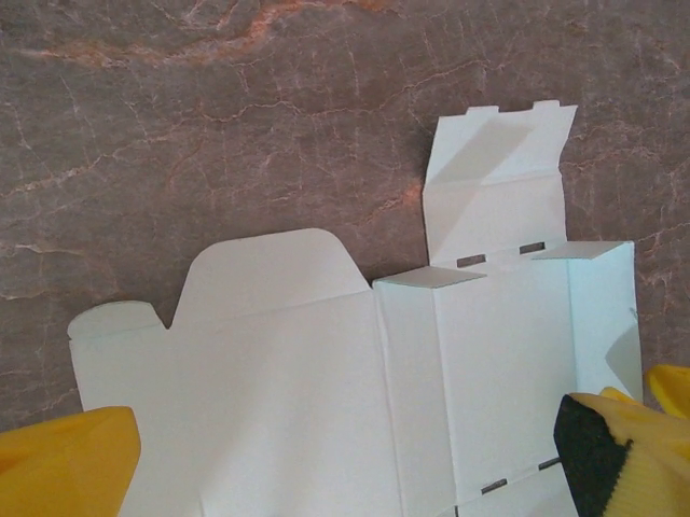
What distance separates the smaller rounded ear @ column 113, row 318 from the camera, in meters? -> 0.188 m
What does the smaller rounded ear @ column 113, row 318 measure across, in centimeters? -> 1.3 cm
